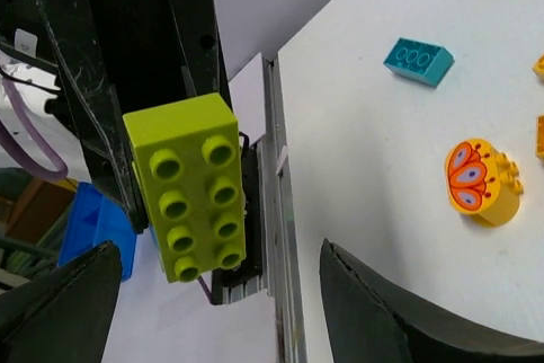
left/right distance from the fingertips to the green brick at [185, 142]
Tell me briefly. -> 0.4 in to the left, roughly.
How far is the green brick at [185, 142] in front of your fingers, counting only the direction they point? Tell me briefly. -> 0.5 in in the pointing direction.
